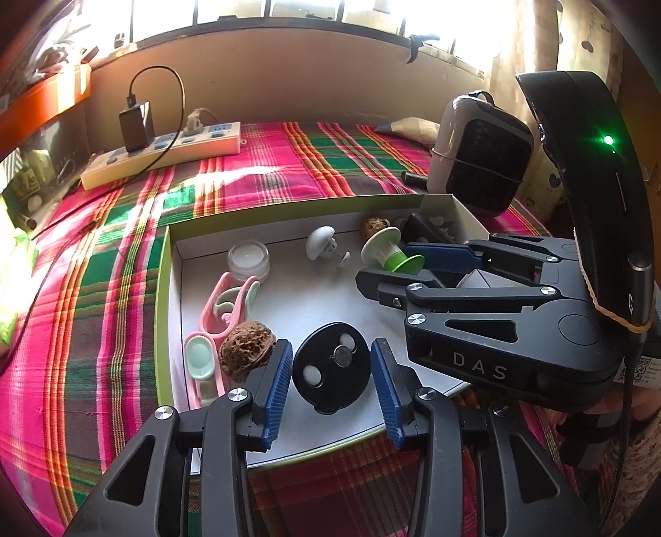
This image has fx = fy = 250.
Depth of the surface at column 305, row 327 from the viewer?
14.9 cm.
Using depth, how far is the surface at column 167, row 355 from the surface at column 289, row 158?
27.0 cm.
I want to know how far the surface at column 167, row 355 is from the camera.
10.2 cm.
